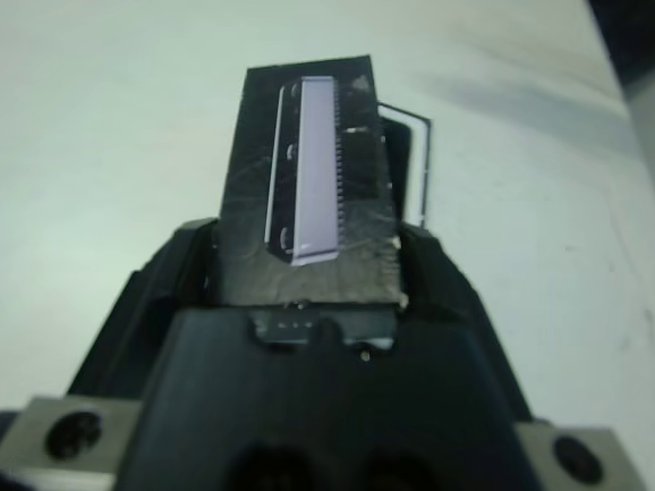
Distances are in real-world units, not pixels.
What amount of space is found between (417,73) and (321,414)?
1.016ft

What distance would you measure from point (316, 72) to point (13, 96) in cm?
17.1

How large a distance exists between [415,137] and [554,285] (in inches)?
5.19

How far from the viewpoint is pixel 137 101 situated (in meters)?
0.196

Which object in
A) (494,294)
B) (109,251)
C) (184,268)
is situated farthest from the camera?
(494,294)

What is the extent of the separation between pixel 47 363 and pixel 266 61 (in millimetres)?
230

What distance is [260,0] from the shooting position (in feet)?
0.918

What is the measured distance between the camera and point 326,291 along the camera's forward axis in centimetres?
9.6

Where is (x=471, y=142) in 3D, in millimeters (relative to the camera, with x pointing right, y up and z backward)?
(111, 79, -268)

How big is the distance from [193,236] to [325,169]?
0.051m

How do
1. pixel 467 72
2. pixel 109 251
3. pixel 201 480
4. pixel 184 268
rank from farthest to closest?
pixel 467 72, pixel 109 251, pixel 184 268, pixel 201 480

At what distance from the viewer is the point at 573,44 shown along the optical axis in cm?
39.4

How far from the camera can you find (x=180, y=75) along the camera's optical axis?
0.216m

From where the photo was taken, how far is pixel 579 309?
21.9 centimetres

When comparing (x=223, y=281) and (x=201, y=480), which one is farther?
(x=223, y=281)

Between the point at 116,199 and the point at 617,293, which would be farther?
the point at 617,293

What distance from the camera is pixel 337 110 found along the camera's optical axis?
0.134 meters

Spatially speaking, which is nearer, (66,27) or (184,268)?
(184,268)

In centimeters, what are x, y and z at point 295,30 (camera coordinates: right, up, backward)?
(-2.6, 17.4, -27.4)

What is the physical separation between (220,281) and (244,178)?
4.1cm

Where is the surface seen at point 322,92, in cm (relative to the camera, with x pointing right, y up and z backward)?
(-0.2, 6.2, -13.9)

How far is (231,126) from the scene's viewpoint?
20.8 centimetres

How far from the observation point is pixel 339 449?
0.132 ft
